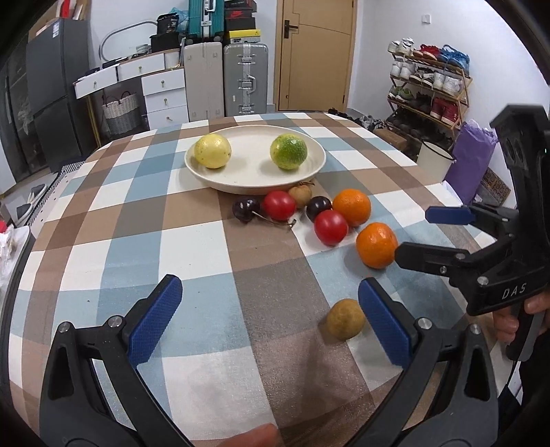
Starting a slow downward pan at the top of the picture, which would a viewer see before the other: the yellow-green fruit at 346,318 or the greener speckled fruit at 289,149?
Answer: the greener speckled fruit
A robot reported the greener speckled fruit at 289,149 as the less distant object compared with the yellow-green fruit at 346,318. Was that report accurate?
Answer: no
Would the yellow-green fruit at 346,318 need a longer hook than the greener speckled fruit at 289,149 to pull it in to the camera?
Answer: no
